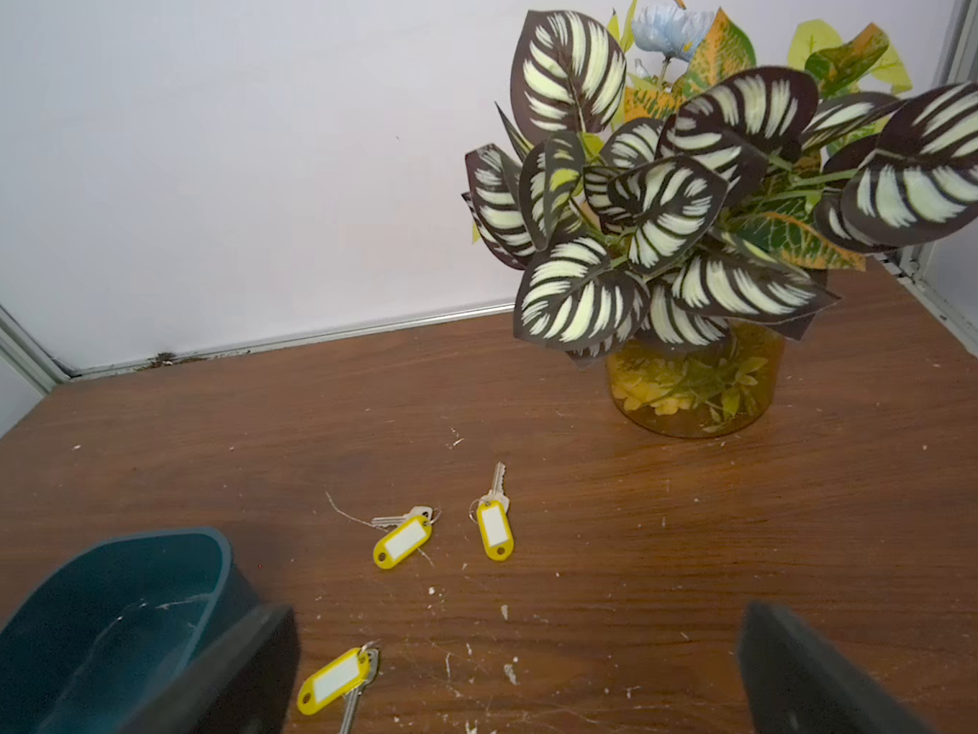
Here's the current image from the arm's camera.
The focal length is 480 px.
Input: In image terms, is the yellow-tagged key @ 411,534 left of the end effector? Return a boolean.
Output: True
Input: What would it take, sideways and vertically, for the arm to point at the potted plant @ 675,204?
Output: Right by 68 mm, up by 51 mm.
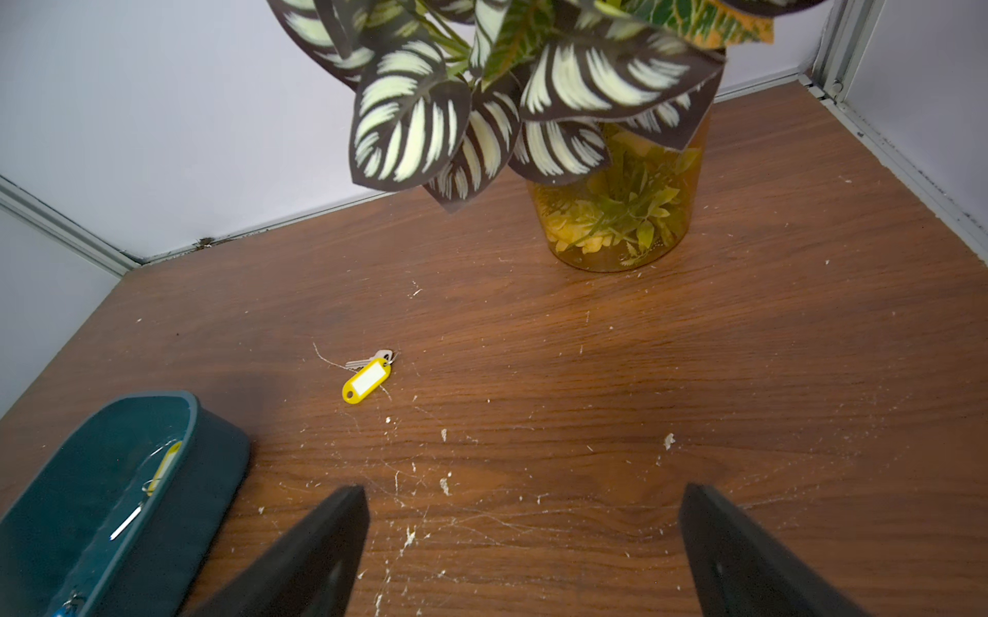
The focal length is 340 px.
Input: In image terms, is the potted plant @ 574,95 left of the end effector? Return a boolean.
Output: False
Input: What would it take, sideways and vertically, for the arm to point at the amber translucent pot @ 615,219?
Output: Right by 76 mm, up by 26 mm.
